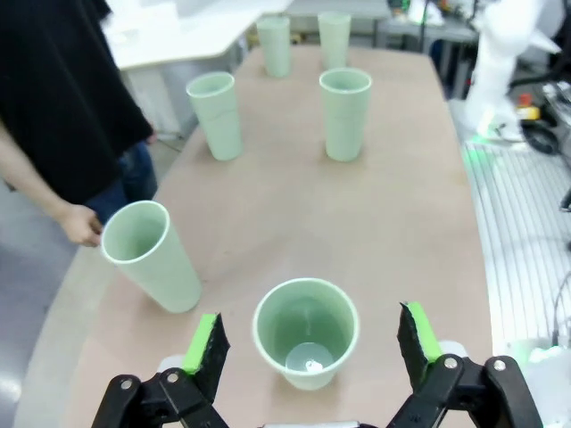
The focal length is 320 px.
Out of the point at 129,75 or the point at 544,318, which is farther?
the point at 129,75

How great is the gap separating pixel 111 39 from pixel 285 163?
3.931ft

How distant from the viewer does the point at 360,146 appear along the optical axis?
2.109ft

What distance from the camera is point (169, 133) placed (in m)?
2.377

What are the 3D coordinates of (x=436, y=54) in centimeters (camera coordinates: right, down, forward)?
(116.4, -128.9, 211.2)

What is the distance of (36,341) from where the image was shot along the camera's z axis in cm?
133.8

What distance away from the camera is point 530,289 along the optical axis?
548mm

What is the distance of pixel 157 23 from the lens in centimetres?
124.4

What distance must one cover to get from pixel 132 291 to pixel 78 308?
1.379 meters

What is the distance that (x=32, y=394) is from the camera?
3.736 ft

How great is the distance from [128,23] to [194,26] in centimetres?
36.2

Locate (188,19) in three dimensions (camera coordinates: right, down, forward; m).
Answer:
(-0.566, -1.150, 1.545)

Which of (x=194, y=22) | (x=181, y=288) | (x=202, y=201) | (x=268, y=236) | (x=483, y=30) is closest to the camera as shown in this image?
(x=181, y=288)

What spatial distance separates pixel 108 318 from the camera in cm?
44.3

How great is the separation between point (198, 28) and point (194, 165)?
3.755ft

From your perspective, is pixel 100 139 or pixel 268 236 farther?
pixel 100 139

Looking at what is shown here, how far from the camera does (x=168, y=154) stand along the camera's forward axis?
2231mm

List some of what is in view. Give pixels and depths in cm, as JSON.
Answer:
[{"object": "counter", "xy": [402, 224], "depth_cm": 51.2}, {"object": "cup", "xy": [305, 344], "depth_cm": 39.6}]
